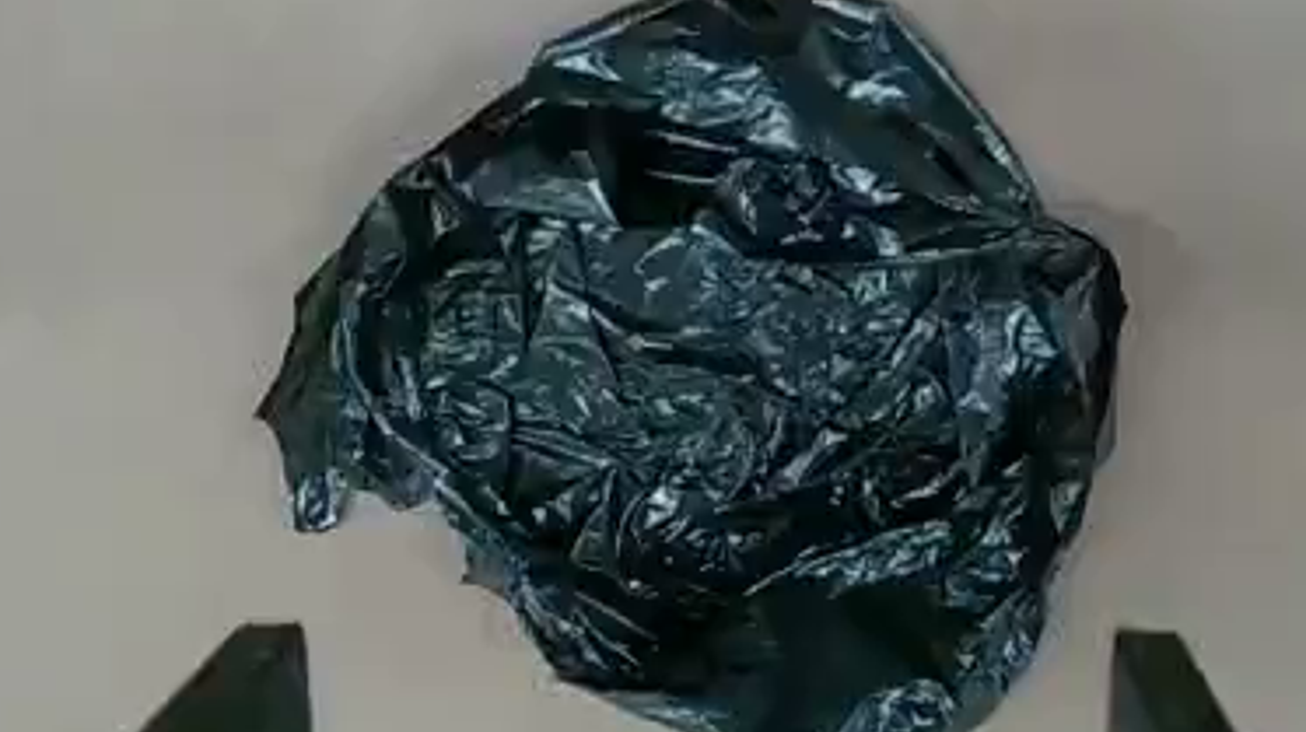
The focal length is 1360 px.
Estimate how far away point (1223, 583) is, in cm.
68.5
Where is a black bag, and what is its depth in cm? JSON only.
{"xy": [726, 330], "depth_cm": 63.8}
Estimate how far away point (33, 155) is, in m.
0.633
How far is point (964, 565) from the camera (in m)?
0.635
